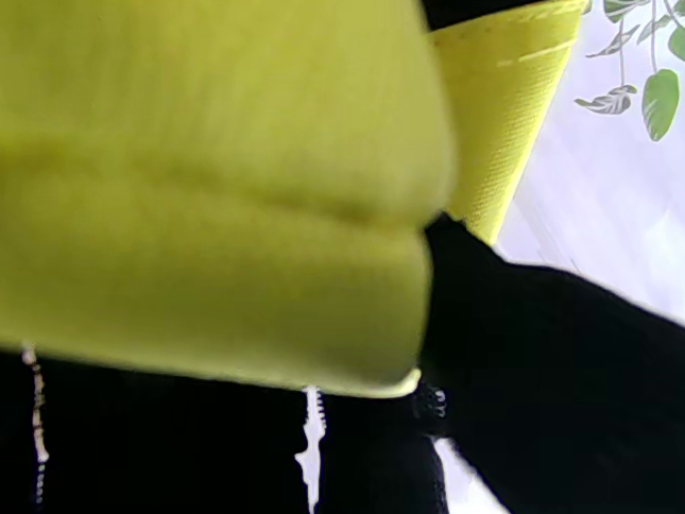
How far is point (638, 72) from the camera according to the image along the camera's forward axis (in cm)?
79.8

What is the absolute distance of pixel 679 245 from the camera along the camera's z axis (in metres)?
0.82

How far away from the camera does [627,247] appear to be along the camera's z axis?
2.561ft

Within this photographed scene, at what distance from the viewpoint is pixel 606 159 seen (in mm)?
776

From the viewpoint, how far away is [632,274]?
784 mm

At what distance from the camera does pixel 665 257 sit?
805 mm

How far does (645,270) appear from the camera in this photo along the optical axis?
0.79m

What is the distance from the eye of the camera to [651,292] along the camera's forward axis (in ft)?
2.61

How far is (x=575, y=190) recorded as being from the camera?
2.467ft
